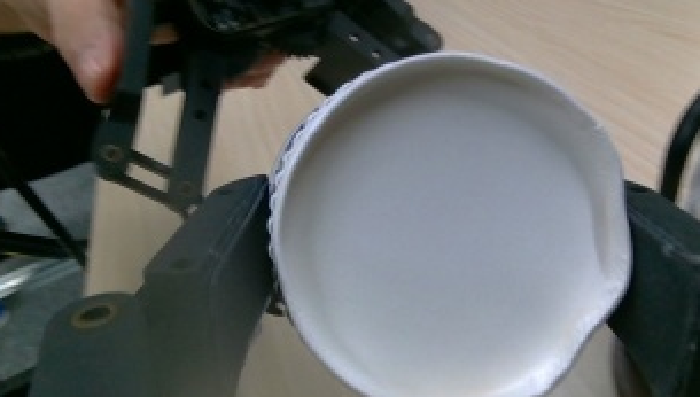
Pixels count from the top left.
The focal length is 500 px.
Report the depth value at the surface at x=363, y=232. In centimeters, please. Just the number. 8.2
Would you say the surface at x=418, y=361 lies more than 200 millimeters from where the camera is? no
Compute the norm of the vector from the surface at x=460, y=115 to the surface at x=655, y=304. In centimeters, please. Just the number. 4.3
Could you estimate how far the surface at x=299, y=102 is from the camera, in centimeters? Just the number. 45.6
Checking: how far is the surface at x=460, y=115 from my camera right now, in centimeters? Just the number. 8.1
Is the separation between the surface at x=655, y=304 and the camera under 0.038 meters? no
